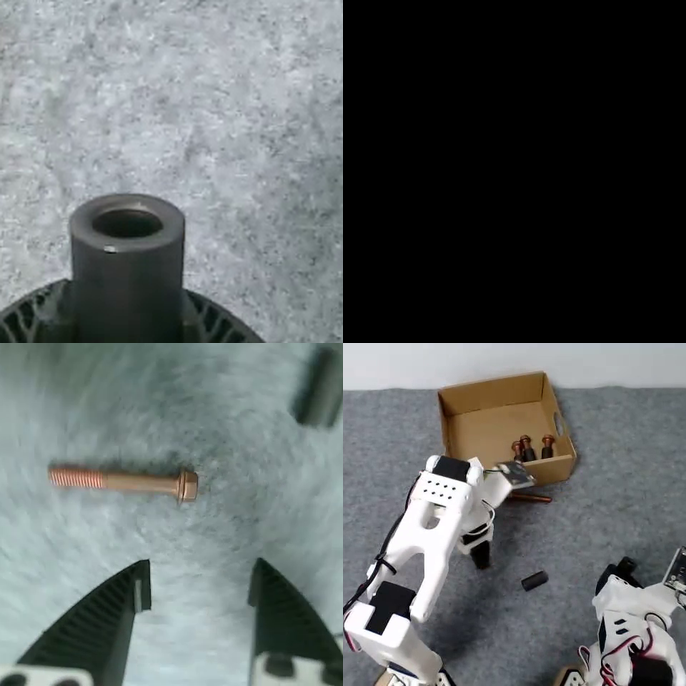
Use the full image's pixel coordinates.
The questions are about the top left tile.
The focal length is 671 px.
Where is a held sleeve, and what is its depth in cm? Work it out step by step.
Location: (125, 267)
Endpoints: (73, 307), (181, 307)
Apparent size = 181 - 73 = 108 px
Actual size ~ 1.9 cm
Depth = focal length * actual size / apparent size = 671 * 1.9 / 108 = 11.8 cm
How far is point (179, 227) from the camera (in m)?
0.117
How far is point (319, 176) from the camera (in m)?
0.235
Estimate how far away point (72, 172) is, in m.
0.262
